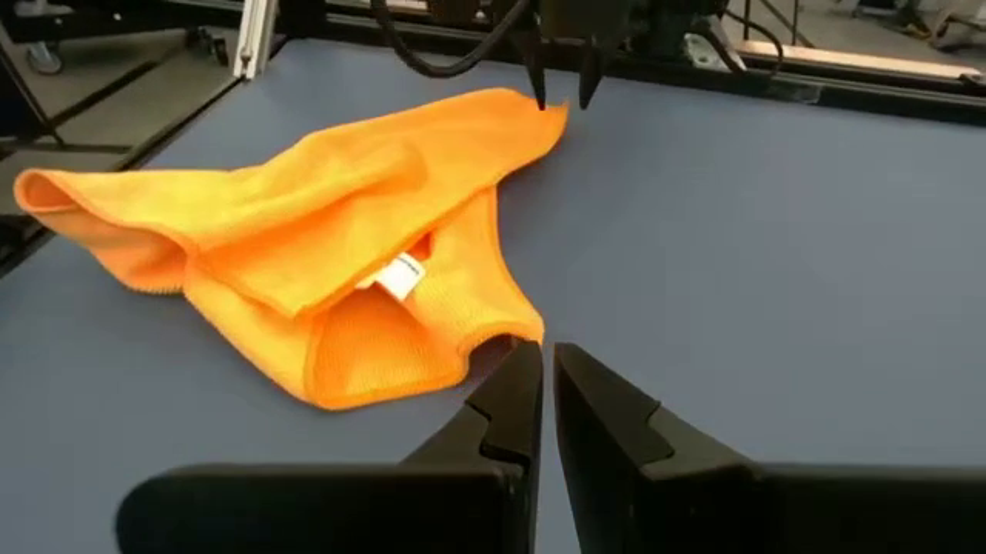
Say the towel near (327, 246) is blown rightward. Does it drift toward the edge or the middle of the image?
The middle.
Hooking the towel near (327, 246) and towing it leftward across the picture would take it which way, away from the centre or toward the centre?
Away from the centre.
